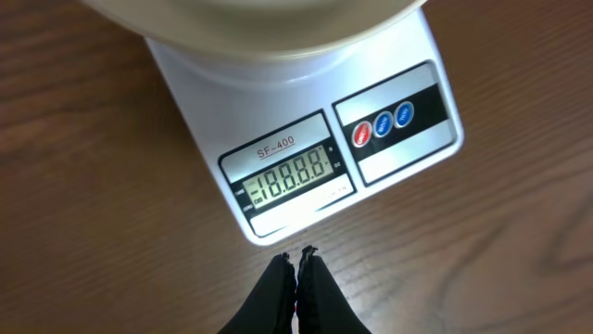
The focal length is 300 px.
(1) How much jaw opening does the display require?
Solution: 18 mm.
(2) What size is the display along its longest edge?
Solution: 51 mm.
